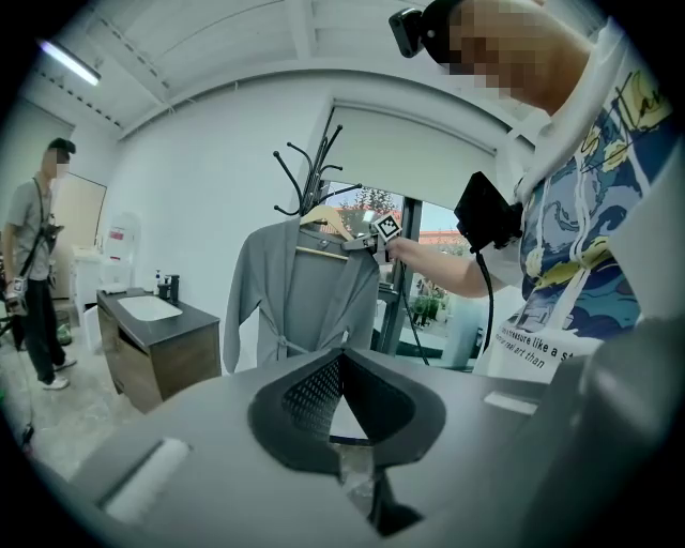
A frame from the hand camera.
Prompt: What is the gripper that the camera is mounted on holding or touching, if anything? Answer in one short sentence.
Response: It doesn't appear to be holding or touching anything.

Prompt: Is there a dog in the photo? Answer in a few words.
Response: No, there's no dog.

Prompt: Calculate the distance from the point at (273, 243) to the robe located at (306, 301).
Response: 218 mm

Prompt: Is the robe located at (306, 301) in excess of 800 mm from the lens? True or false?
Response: false

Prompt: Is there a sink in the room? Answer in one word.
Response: Yes

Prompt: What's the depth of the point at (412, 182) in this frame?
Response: 980 mm

